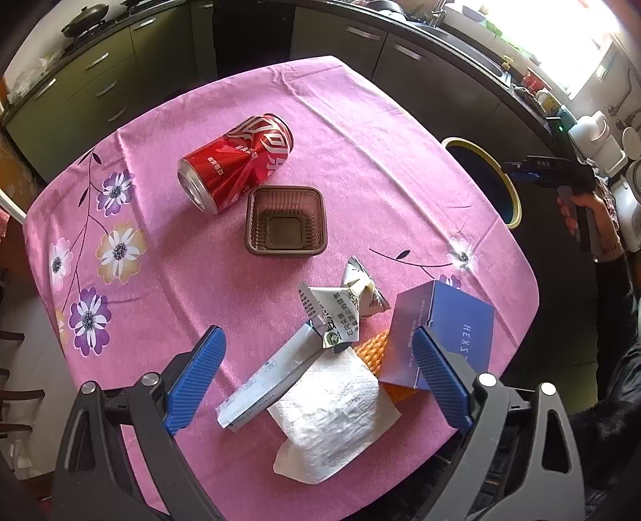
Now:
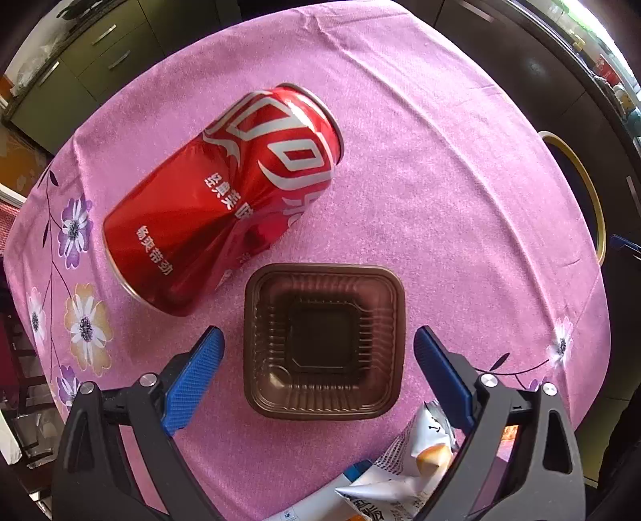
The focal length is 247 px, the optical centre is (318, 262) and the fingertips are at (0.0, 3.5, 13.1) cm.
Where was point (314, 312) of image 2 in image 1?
[280, 218]
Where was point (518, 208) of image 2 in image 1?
[404, 174]
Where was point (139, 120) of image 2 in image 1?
[170, 129]
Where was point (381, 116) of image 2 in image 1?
[316, 132]
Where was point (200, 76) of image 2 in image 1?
[210, 107]
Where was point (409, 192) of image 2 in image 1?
[329, 167]
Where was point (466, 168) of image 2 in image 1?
[366, 155]
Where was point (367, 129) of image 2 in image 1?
[308, 139]
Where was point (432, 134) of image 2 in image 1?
[345, 140]
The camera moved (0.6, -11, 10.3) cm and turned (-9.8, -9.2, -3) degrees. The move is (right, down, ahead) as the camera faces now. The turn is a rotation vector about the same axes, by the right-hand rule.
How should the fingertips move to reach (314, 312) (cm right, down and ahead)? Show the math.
Match in image 1: (280, 218)
Lens distortion: small
Corrected for the turn = (280, 218) rotated by (9.8, 9.2, 3) degrees = (323, 172)
Parallax in y = 172 - 312 = -140 px
Pixels from centre = 172 - 262 = -90 px
Depth = (focal length * move down - pixels from centre * move ahead) / parallax = (247 * (-11) - (-90) * 10.3) / (-140) = (-2717 - (-927)) / (-140) = -1790 / (-140) = 12.8 cm
Right of the camera = (x - centre x) * depth / focal length = (314 - 318) * 12.8 / 247 = -0.2 cm
Down from the camera = (y - centre y) * depth / focal length = (312 - 262) * 12.8 / 247 = 2.6 cm
Offset = (right, down, depth) - fingertips = (-0.2, 2.6, 12.8) - (0.0, 3.5, 13.1) = (-0.2, -0.9, -0.3) cm
Would the fingertips close on that exact spot? yes
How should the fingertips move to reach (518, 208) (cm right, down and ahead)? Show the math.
Match in image 1: (404, 174)
Lens distortion: large, but it has little effect on this depth
Corrected for the turn = (404, 174) rotated by (9.8, 9.2, 3) degrees = (468, 120)
Parallax in y = 120 - 208 = -88 px
Pixels from centre = 120 - 262 = -142 px
Depth = (focal length * move down - pixels from centre * move ahead) / parallax = (247 * (-11) - (-142) * 10.3) / (-88) = (-2717 - (-1462.6)) / (-88) = -1254.4 / (-88) = 14.3 cm
Right of the camera ≈ 15.7 cm
Down from the camera ≈ -4.3 cm
Offset = (right, down, depth) - fingertips = (15.7, -4.3, 14.3) - (0.0, 3.5, 13.1) = (15.7, -7.8, 1.2) cm
Would the fingertips close on that exact spot? no
